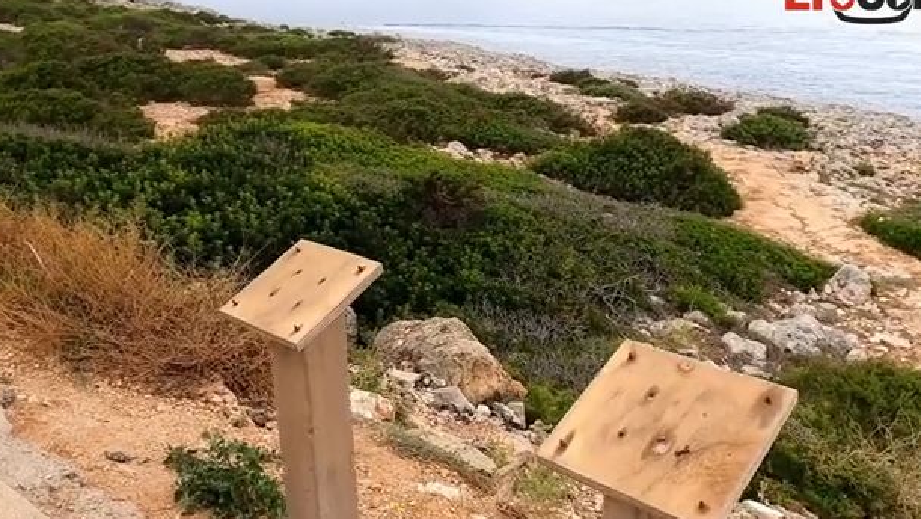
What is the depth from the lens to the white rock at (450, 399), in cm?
504.3
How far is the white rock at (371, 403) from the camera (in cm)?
450.4
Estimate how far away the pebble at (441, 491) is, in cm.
368.8
